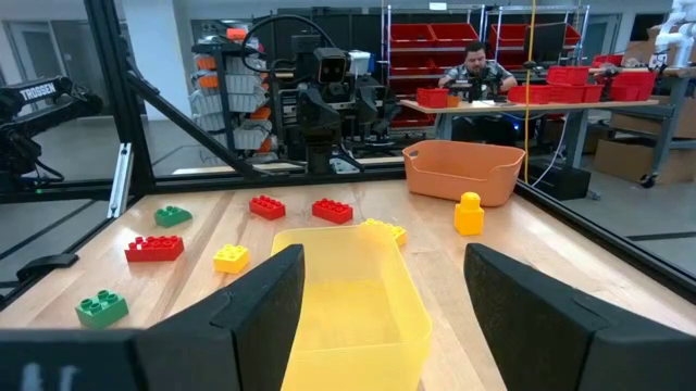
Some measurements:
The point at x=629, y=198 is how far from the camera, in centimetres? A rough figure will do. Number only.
273
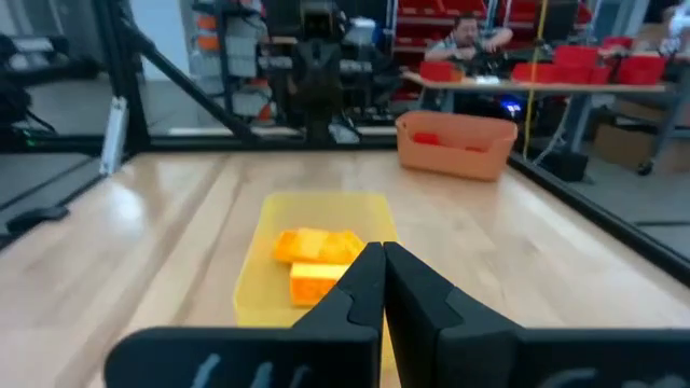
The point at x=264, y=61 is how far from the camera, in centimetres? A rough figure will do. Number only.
51
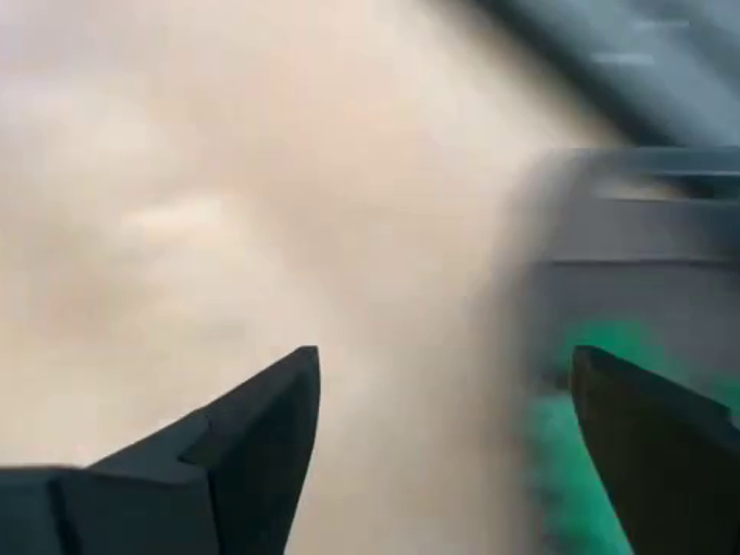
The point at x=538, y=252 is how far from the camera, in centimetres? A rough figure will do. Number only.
21
